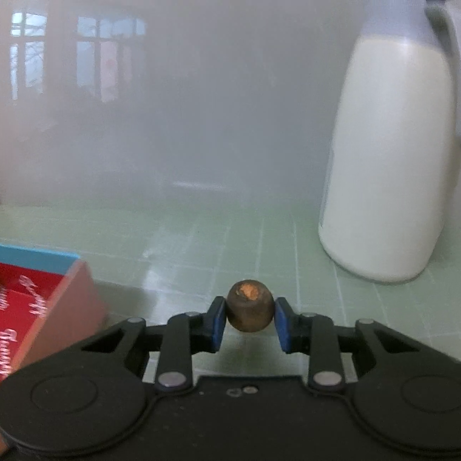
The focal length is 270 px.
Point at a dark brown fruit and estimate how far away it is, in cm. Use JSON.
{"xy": [250, 304], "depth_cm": 12.4}
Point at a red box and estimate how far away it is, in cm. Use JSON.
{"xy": [37, 303], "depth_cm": 18.0}
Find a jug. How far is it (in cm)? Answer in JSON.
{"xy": [415, 93], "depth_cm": 14.2}
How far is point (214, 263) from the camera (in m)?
0.250
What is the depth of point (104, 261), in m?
0.245
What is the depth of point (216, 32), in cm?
24.2
